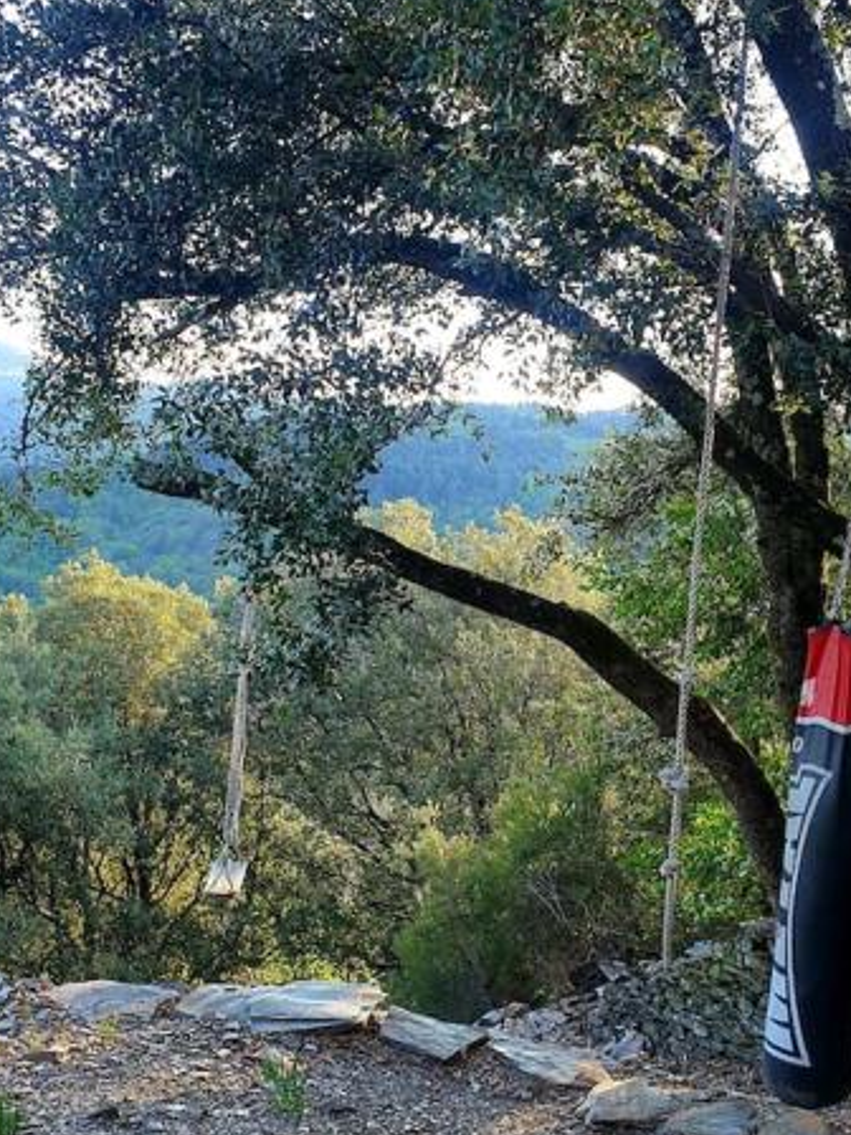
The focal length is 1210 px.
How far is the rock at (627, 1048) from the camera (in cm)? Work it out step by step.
Endpoints: (601, 1049), (647, 1049)
True size ~ 30.3 cm
Size in pixels = 647 - 601 = 46 px
Distance from the camera = focal length * true size / size in pixels = 1210 * 30.3 / 46 = 797.0 cm
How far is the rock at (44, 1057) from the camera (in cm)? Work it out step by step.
Endpoints: (22, 1056), (61, 1057)
True size ~ 15.6 cm
Size in pixels = sqrt((61 - 22)**2 + (1057 - 1056)**2) = 39 px
Distance from the camera = focal length * true size / size in pixels = 1210 * 15.6 / 39 = 484.0 cm
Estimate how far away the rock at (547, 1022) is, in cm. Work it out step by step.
Endpoints: (519, 1024), (568, 1024)
True size ~ 34.4 cm
Size in pixels = 568 - 519 = 49 px
Distance from the camera = focal length * true size / size in pixels = 1210 * 34.4 / 49 = 849.5 cm
